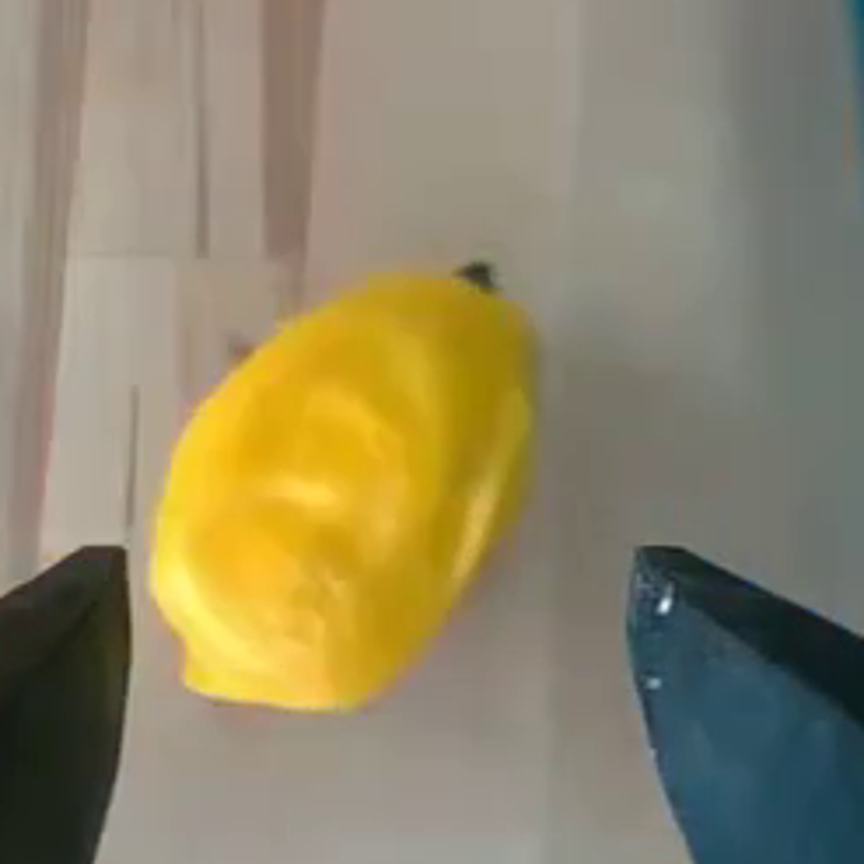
What's the depth to the yellow toy lemon? Report lengths in mm.

Looks like 145 millimeters.

How wide is the yellow toy lemon, for grasping purposes? Report lengths in mm.

Probably around 42 millimeters.

How long do you think the yellow toy lemon is? Report lengths in mm.

I'd say 70 millimeters.

